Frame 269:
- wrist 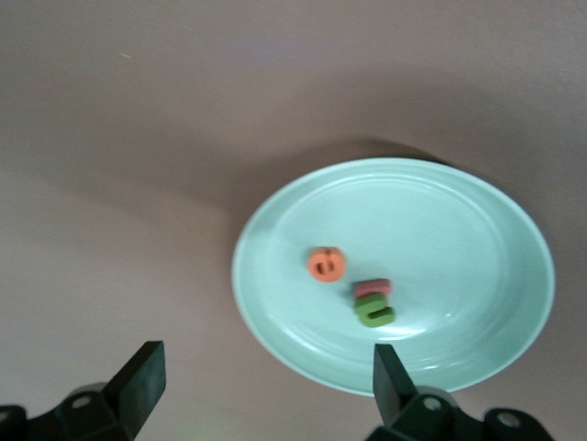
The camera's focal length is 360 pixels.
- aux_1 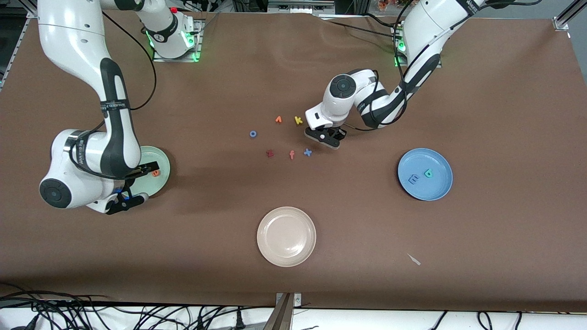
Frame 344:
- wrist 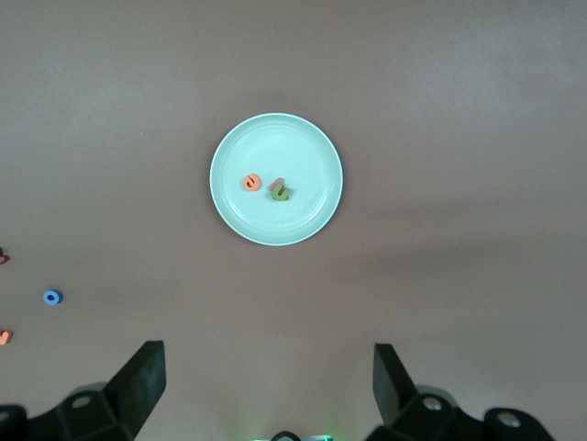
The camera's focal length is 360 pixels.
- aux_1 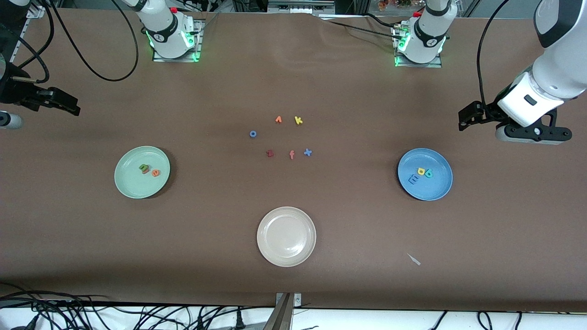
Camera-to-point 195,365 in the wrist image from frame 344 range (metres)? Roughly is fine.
Relative to the camera, point 195,365 in the wrist image from frame 344 sits at a depth of 0.62 m.

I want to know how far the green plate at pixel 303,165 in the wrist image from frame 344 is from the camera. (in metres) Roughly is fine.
As far as I can tell, the green plate at pixel 303,165 in the wrist image from frame 344 is 0.54 m from the camera.

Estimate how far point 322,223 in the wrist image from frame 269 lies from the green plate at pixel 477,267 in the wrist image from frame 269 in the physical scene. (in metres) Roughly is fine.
The segment joining the green plate at pixel 477,267 in the wrist image from frame 269 and point 322,223 in the wrist image from frame 269 has a length of 0.10 m.

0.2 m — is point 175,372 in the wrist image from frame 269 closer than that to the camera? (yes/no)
no

